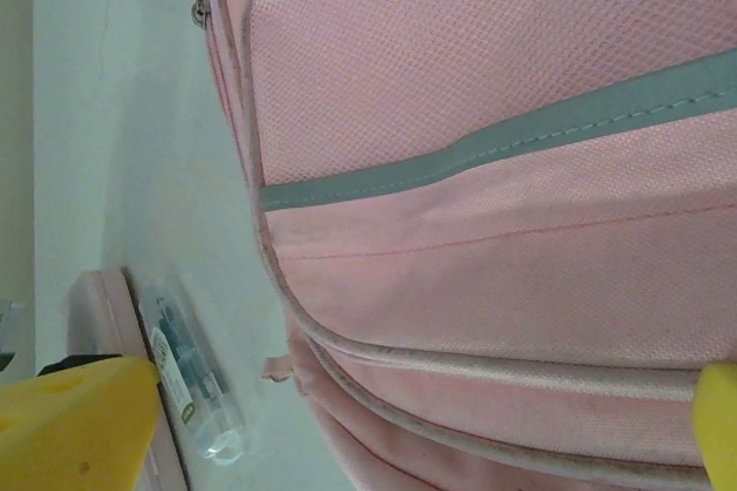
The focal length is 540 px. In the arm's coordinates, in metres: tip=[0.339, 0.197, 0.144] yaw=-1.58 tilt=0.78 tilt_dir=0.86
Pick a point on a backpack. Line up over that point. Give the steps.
Backpack: pixel (616, 228)
Where the gripper would land: (518, 344)
Offset right in the picture ≈ 0.022 m
Offset up in the picture ≈ 0.027 m
Picture right, in the arm's axes = (cos(yaw), sin(yaw)) = (cos(-1.58), sin(-1.58)) = (-0.009, -1.000)
Picture up, in the arm's axes = (-sin(yaw), cos(yaw)) = (1.000, -0.009)
Move = offset right × picture right + offset up × picture up = 0.022 × (-0.009, -1.000) + 0.027 × (1.000, -0.009) = (0.027, -0.022) m
Target = tip + move = (0.339, 0.197) + (0.027, -0.022) = (0.366, 0.175) m
Distance to move = √(0.027² + (-0.022)²) = 0.035 m
Lined up to begin with (within 0.02 m)? 0.035 ≥ 0.02, so no
